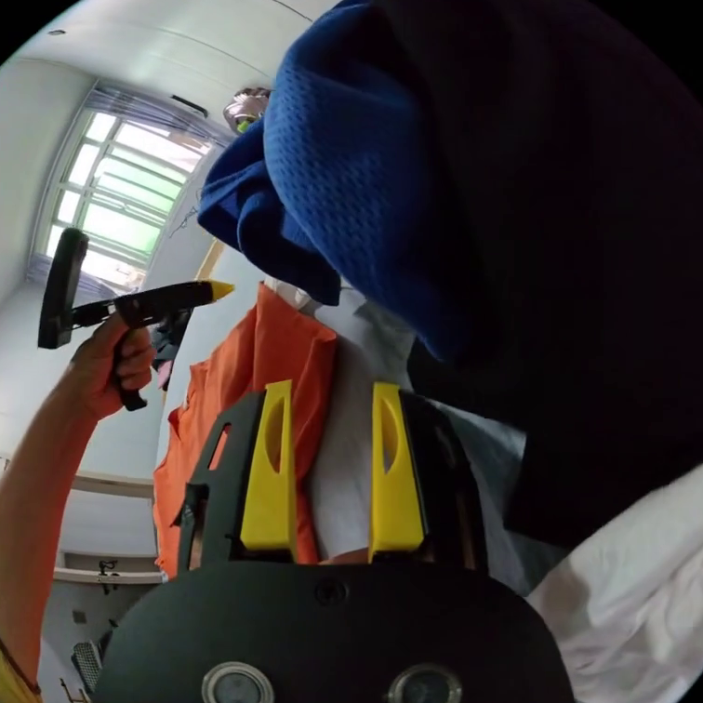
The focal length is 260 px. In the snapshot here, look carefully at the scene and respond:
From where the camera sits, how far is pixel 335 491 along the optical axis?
0.844 ft

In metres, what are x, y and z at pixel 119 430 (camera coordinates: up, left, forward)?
(-0.847, 2.880, 2.326)

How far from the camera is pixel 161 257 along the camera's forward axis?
3.36m

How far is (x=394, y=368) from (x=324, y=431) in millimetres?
116

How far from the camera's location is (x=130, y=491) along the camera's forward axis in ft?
6.74

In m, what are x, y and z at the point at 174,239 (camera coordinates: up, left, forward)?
(1.838, 2.666, 3.316)

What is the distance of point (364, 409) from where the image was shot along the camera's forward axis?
0.887 ft

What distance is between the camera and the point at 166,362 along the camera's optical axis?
7.436 feet

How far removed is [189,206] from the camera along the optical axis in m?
3.17

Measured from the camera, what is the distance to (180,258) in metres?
3.48

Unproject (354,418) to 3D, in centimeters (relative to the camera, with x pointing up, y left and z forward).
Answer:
(-7.2, -0.4, 27.5)

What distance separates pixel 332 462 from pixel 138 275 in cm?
490.0

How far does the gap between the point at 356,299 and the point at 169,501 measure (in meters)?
0.87

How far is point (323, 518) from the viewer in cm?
25.3

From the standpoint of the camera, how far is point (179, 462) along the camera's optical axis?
653 millimetres
